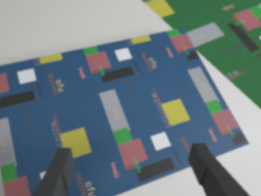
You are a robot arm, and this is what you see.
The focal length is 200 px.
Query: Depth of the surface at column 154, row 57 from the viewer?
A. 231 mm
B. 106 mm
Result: A
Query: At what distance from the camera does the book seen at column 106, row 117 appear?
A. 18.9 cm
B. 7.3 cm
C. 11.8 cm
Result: A
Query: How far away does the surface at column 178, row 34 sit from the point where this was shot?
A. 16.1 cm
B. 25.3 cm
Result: B
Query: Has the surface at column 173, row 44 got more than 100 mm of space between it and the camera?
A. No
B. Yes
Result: B
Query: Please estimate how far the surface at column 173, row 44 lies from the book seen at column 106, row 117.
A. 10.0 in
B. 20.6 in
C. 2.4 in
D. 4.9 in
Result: D
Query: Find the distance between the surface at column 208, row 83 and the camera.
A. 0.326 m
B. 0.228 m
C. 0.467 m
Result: B
